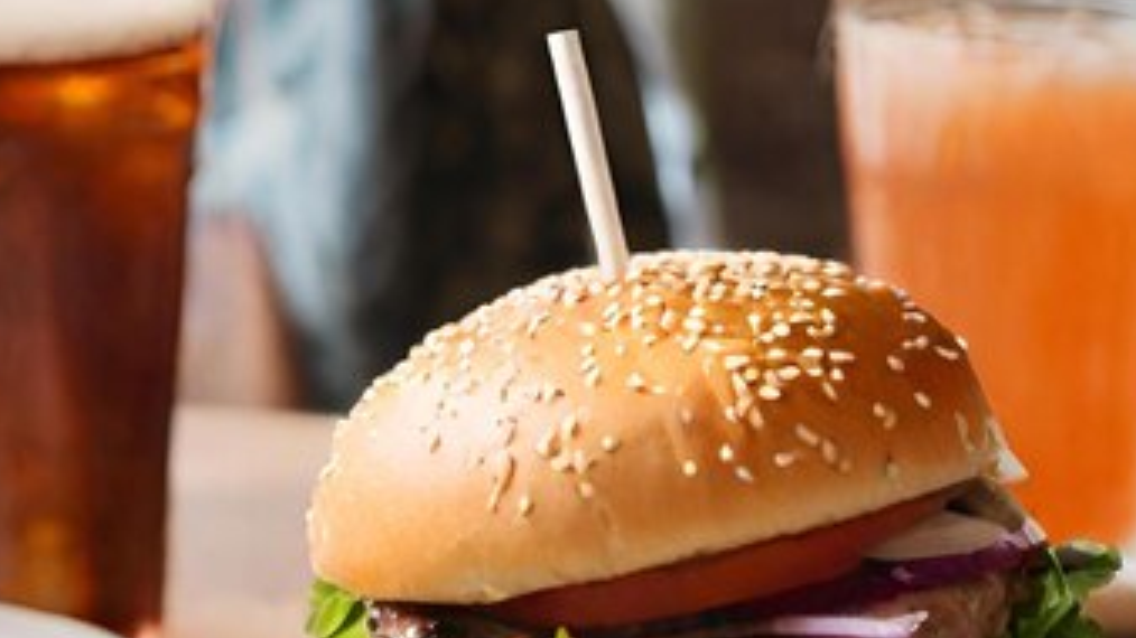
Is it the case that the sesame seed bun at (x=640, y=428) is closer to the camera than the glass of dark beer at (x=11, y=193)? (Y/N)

Y

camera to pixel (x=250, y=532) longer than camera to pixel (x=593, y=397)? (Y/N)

Y

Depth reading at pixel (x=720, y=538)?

69 cm

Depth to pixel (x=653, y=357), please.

71 cm

